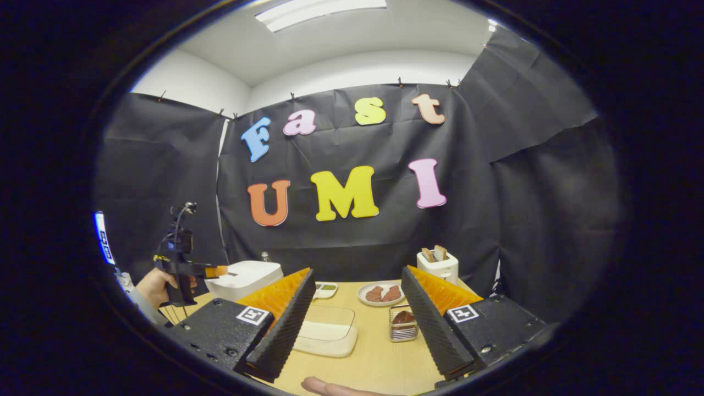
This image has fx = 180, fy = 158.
[request] Would the surface at [474, 238] be more than 40 centimetres from the camera in this shot? (yes/no)
[reply] yes
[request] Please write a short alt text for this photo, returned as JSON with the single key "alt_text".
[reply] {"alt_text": "Fisheye view past two gripper jaws of a table with food and containers, in front of a black curtain with colourful letters."}
[request] I'd like the distance from the camera to the surface at [284, 236]. Measure in cm.
[reply] 97.9
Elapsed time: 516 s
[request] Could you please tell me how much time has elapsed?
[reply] The elapsed time is 516 s.
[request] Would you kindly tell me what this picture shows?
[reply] It shows a wide-angle view from a gripper over a light wooden table with food and containers, with a hand holding another device on the left and colourful letters on a black backdrop.
[request] Estimate depth: the point seen at [404, 328]. Measure in cm.
[reply] 31.7
[request] Which one's nearer, the surface at [324, 298] or the point seen at [245, 277]?
[reply] point seen at [245, 277]
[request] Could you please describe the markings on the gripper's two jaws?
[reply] Each jaw has a square black-and-white marker on it.
